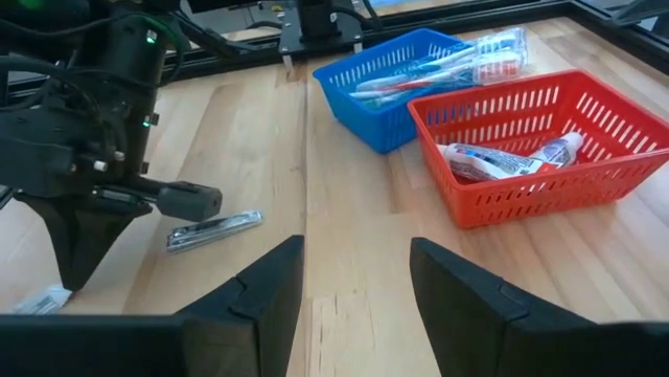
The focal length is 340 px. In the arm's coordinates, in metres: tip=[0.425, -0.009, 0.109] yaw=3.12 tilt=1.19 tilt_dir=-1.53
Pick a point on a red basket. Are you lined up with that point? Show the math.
Red basket: at (533, 136)
Going straight down, the gripper lands: below the picture
Error right in the picture ≈ 0.160 m
Error up in the picture ≈ 0.197 m
Picture right, in the arm's axes = (cos(yaw), sin(yaw)) = (cos(3.12), sin(3.12)) = (-1.000, 0.022)
Picture up, in the arm's axes = (-sin(yaw), cos(yaw)) = (-0.022, -1.000)
Move = error right * picture right + error up * picture up = 0.160 * (-1.000, 0.022) + 0.197 * (-0.022, -1.000) = (-0.164, -0.193) m
New position = tip + move = (0.425, -0.009) + (-0.164, -0.193) = (0.261, -0.202) m
Distance to move = sqrt((-0.164)^2 + (-0.193)^2) = 0.253 m
Lined up (within 0.02 m)? 0.253 >= 0.02, so no
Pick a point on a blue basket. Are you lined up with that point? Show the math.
Blue basket: at (402, 79)
Going straight down, the gripper lands: below the picture
Error right in the picture ≈ 0.048 m
Error up in the picture ≈ 0.249 m
Picture right, in the arm's axes = (cos(yaw), sin(yaw)) = (cos(3.12), sin(3.12)) = (-1.000, 0.022)
Picture up, in the arm's axes = (-sin(yaw), cos(yaw)) = (-0.022, -1.000)
Move = error right * picture right + error up * picture up = 0.048 * (-1.000, 0.022) + 0.249 * (-0.022, -1.000) = (-0.053, -0.248) m
New position = tip + move = (0.425, -0.009) + (-0.053, -0.248) = (0.372, -0.257) m
Distance to move = sqrt((-0.053)^2 + (-0.248)^2) = 0.254 m
Lined up (within 0.02 m)? 0.254 >= 0.02, so no
